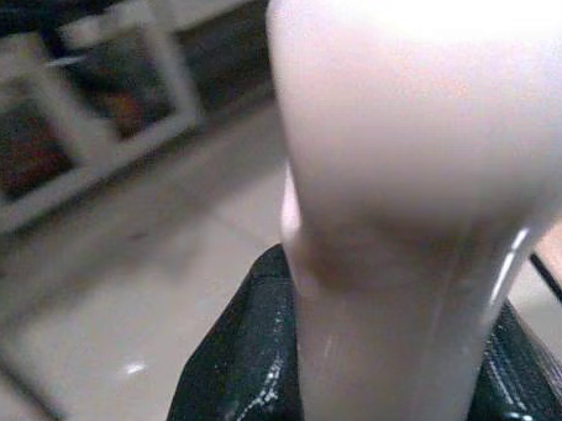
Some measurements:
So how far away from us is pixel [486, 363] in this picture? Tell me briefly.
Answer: Approximately 0.059 m.
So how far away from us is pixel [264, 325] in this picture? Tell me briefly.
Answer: Approximately 0.063 m.
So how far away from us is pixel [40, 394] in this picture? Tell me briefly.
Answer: Approximately 0.928 m.
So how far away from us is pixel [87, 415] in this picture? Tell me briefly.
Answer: Approximately 0.901 m.
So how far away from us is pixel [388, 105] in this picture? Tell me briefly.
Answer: Approximately 0.054 m.
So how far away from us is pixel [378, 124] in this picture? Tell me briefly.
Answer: Approximately 0.055 m.
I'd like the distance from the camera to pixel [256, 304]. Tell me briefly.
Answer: 0.067 m.
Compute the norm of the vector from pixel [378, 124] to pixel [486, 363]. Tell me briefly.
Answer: I get 0.031 m.
